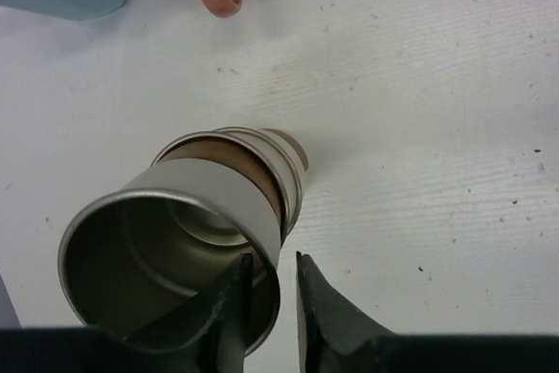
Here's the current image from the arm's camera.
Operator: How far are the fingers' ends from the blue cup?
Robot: 8.9 in
